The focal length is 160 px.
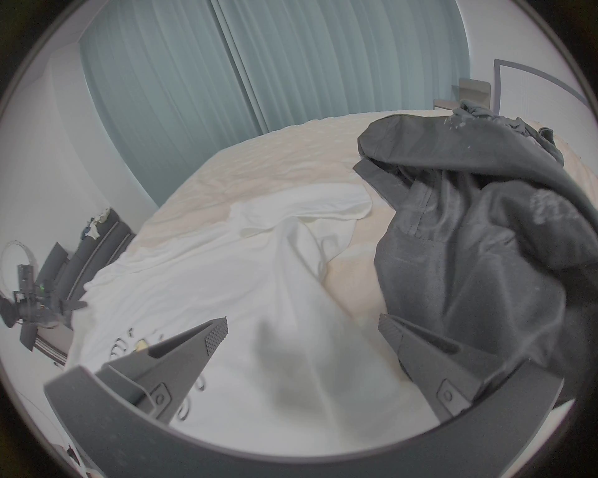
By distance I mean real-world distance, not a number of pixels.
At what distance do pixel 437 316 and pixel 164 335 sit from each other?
24.8cm

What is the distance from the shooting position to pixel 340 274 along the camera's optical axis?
14.0 cm

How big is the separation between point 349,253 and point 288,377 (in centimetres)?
11.6

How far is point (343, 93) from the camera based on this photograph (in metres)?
0.822

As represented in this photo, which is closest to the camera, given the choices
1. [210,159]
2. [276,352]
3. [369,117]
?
[276,352]

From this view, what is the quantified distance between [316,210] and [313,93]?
1143 millimetres

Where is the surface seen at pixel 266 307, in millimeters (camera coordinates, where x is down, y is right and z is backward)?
(55, -26, -124)

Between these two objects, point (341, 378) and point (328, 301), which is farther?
point (328, 301)

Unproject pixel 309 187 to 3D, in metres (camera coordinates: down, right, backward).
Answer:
(-0.070, 0.015, -0.211)

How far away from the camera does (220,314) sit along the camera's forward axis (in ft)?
0.430

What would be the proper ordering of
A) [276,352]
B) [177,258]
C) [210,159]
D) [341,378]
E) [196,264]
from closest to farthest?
[341,378], [276,352], [196,264], [177,258], [210,159]

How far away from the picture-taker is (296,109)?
92.6cm

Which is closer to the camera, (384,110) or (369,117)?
(369,117)

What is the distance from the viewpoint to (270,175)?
0.336 meters

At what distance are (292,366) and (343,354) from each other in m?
0.034

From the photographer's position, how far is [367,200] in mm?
175

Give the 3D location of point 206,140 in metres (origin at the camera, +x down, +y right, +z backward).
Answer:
(-0.838, -0.785, -1.113)

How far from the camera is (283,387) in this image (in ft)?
0.263

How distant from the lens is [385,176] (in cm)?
20.4

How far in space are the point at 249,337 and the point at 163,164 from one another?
1.914 metres

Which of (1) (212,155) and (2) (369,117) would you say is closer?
(2) (369,117)

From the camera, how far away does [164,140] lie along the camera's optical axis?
1.055 metres

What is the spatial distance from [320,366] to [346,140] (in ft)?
1.547
